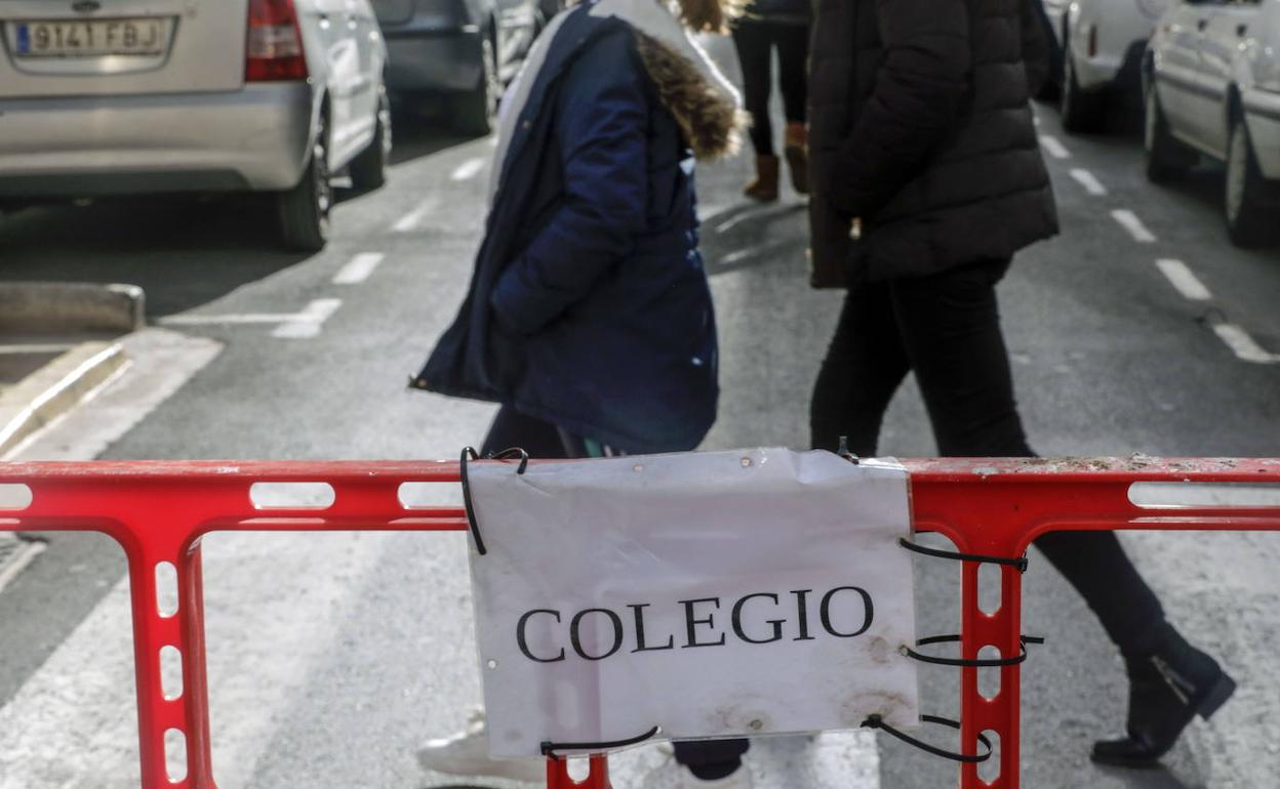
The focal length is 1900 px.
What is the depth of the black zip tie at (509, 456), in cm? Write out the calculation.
Opposite edges: (485, 454), (523, 474)
Real size: about 5.4 cm
Size in the image = sqrt((523 - 485)^2 + (474 - 454)^2) = 43 px
Depth = focal length * real size / size in the image = 1900 * 5.4 / 43 = 238.6 cm
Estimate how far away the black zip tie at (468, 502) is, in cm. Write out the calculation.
Opposite edges: (470, 447), (478, 554)
Real size: about 13.4 cm
Size in the image = sqrt((478 - 470)^2 + (554 - 447)^2) = 107 px
Depth = focal length * real size / size in the image = 1900 * 13.4 / 107 = 237.9 cm
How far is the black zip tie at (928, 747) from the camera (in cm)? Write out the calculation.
Opposite edges: (869, 716), (991, 756)
Real size: about 16.6 cm
Size in the image = sqrt((991 - 869)^2 + (756 - 716)^2) = 128 px
Depth = focal length * real size / size in the image = 1900 * 16.6 / 128 = 246.4 cm
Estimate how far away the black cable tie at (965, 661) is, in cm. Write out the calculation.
Opposite edges: (905, 650), (1027, 652)
Real size: about 15.5 cm
Size in the image = sqrt((1027 - 905)^2 + (652 - 650)^2) = 122 px
Depth = focal length * real size / size in the image = 1900 * 15.5 / 122 = 241.4 cm
